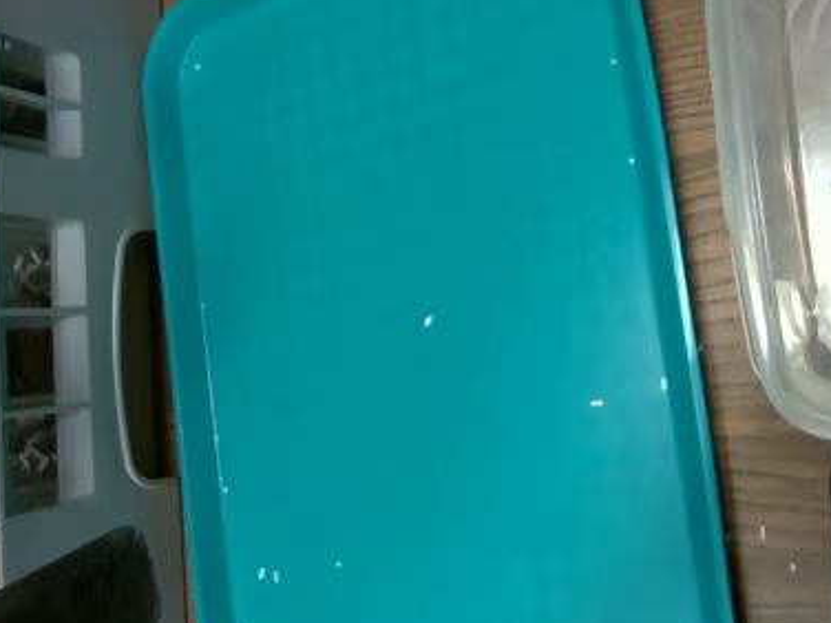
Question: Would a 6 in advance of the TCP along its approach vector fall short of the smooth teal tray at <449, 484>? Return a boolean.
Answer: True

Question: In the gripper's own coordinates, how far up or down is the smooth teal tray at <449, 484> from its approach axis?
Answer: Down 6.1 in

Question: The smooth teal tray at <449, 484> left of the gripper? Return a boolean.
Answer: True

